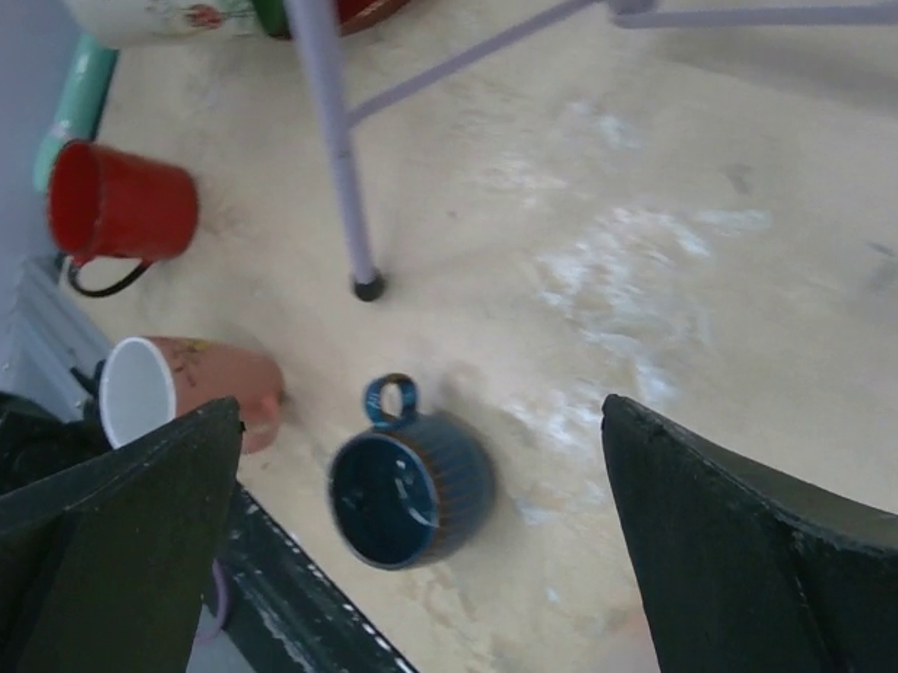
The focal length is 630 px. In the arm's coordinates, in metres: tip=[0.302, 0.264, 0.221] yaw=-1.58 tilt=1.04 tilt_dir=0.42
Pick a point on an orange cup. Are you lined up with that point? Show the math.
Orange cup: at (169, 374)
Spot straight below the gripper: (654, 415)
Gap right in the image ≈ -0.256 m
Gap up in the image ≈ 0.023 m
Image right, in the arm's axes = (cos(yaw), sin(yaw)) = (cos(-1.58), sin(-1.58)) = (-0.009, -1.000)
Image up, in the arm's axes = (-sin(yaw), cos(yaw)) = (1.000, -0.009)
Move = gap right * image right + gap up * image up = -0.256 * (-0.009, -1.000) + 0.023 * (1.000, -0.009) = (0.025, 0.256) m
Goal = tip + move = (0.302, 0.264) + (0.025, 0.256) = (0.327, 0.520) m
Length of the move = sqrt(0.025^2 + 0.256^2) = 0.257 m
Lined up (within 0.02 m)? 0.257 >= 0.02, so no
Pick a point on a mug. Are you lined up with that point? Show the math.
Mug: at (391, 509)
Spot straight below the gripper: (654, 415)
Gap right in the image ≈ -0.151 m
Gap up in the image ≈ -0.059 m
Image right, in the arm's axes = (cos(yaw), sin(yaw)) = (cos(-1.58), sin(-1.58)) = (-0.009, -1.000)
Image up, in the arm's axes = (-sin(yaw), cos(yaw)) = (1.000, -0.009)
Move = gap right * image right + gap up * image up = -0.151 * (-0.009, -1.000) + (-0.059) * (1.000, -0.009) = (-0.058, 0.152) m
Goal = tip + move = (0.302, 0.264) + (-0.058, 0.152) = (0.244, 0.416) m
Length of the move = sqrt((-0.058)^2 + 0.152^2) = 0.163 m
Lined up (within 0.02 m)? 0.163 >= 0.02, so no
